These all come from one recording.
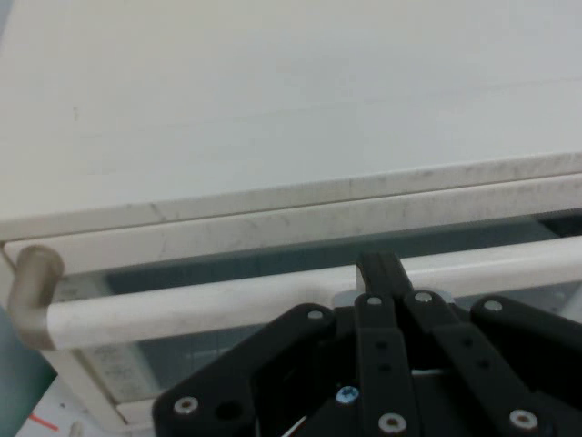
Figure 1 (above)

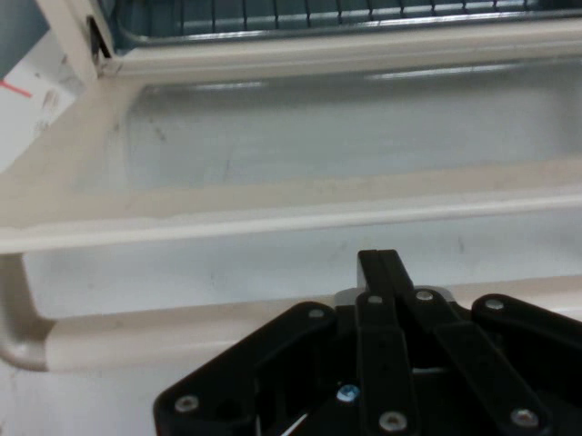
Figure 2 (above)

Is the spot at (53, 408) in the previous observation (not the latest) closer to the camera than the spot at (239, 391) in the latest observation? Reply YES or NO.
NO
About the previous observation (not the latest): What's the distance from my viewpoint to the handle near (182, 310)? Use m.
0.237 m
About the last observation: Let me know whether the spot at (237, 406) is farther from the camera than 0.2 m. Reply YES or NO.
NO
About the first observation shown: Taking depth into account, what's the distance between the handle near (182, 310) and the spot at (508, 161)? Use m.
0.165 m
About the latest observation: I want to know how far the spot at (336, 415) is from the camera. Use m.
0.105 m
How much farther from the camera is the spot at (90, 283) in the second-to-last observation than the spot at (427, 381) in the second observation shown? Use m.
0.170 m
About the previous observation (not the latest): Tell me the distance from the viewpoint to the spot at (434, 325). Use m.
0.132 m
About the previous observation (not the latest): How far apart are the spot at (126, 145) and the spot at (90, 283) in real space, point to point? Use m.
0.076 m
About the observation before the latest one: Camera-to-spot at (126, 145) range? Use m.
0.266 m
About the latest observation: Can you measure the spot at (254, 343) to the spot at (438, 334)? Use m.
0.041 m
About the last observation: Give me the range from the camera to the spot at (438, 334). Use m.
0.118 m
